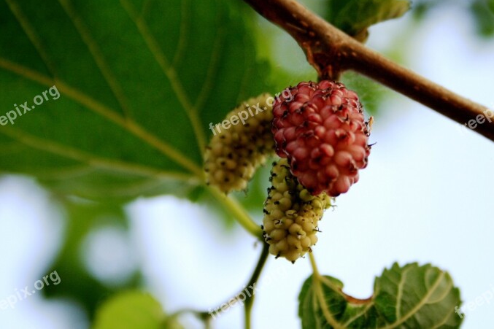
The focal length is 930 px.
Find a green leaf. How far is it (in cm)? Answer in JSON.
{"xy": [370, 12], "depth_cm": 16.5}
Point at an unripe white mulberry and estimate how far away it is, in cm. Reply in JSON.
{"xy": [291, 214], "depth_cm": 15.1}
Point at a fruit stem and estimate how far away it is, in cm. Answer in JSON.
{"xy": [237, 212], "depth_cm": 18.6}
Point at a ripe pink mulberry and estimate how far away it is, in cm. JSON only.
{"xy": [322, 136], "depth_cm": 14.3}
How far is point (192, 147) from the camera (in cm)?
19.1
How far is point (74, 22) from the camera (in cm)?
17.1
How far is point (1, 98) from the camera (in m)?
0.171
